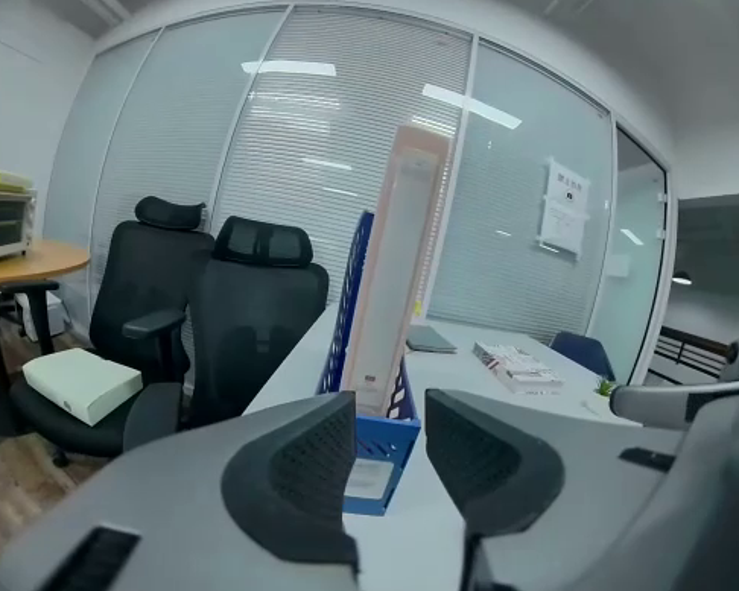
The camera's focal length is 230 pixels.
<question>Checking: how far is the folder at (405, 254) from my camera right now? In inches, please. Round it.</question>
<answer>The camera is 5 inches from the folder at (405, 254).</answer>
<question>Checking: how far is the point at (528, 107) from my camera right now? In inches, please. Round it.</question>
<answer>The camera is 33 inches from the point at (528, 107).</answer>
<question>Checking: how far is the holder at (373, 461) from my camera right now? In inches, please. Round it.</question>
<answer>The camera is 6 inches from the holder at (373, 461).</answer>
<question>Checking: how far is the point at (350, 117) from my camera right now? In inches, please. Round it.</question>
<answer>The camera is 34 inches from the point at (350, 117).</answer>
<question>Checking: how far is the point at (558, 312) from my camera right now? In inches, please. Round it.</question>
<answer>The camera is 42 inches from the point at (558, 312).</answer>
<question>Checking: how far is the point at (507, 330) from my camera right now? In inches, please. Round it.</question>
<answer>The camera is 42 inches from the point at (507, 330).</answer>
